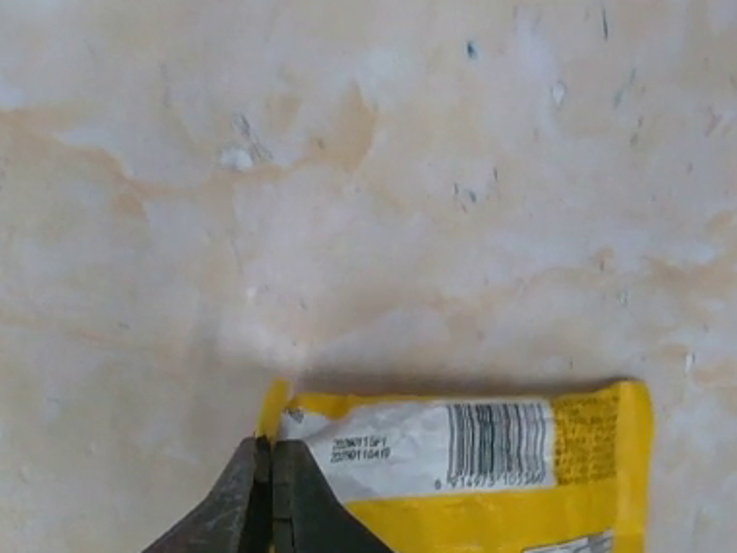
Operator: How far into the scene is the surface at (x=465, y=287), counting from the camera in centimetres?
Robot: About 19.5 centimetres
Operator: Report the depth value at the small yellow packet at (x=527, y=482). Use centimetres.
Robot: About 18.9 centimetres
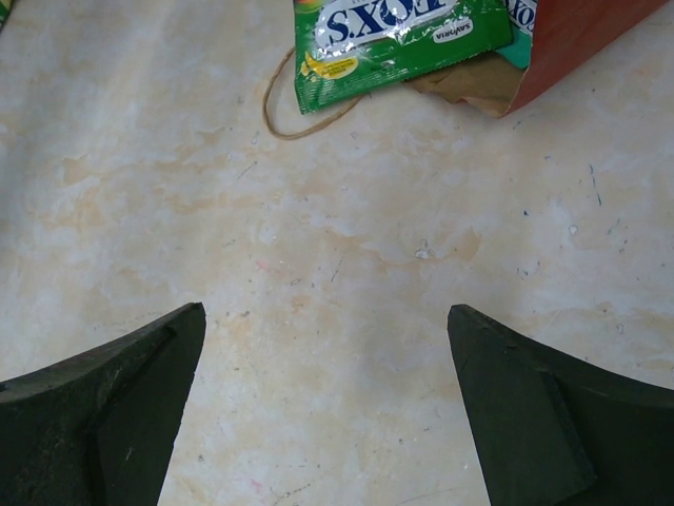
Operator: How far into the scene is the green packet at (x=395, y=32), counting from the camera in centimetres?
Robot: About 25.8 centimetres
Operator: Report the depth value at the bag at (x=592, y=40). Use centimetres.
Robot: About 18.2 centimetres
